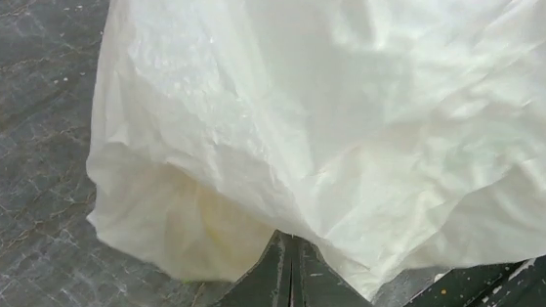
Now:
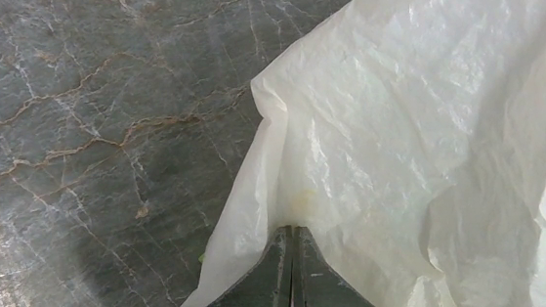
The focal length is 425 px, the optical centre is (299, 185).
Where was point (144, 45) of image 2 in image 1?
[87, 154]
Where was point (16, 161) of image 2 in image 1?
[36, 222]
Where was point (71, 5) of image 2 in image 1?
[49, 147]
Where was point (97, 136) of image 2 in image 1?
[72, 201]
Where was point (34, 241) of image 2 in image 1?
[51, 257]
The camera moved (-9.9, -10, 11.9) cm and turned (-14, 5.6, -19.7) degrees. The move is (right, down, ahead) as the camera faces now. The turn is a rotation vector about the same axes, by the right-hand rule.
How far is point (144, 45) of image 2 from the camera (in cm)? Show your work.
Match in image 1: (87, 154)
Lens distortion: small
Without the rotation = (87, 154) rotated by (14, -5.6, 19.7) degrees = (60, -46)
Parallax in y = -46 - 45 = -91 px
Pixels from centre = -46 - 185 = -231 px
Depth = (focal length * move down - pixels from centre * move ahead) / parallax = (425 * (-10) - (-231) * 11.9) / (-91) = (-4250 - (-2748.9)) / (-91) = -1501.1 / (-91) = 16.5 cm
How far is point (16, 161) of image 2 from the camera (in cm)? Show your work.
Match in image 1: (36, 222)
Lens distortion: small
Without the rotation = (36, 222) rotated by (14, -5.6, 19.7) degrees = (-14, 9)
Parallax in y = 9 - 161 = -152 px
Pixels from centre = 9 - 185 = -176 px
Depth = (focal length * move down - pixels from centre * move ahead) / parallax = (425 * (-10) - (-176) * 11.9) / (-152) = (-4250 - (-2094.4)) / (-152) = -2155.6 / (-152) = 14.2 cm
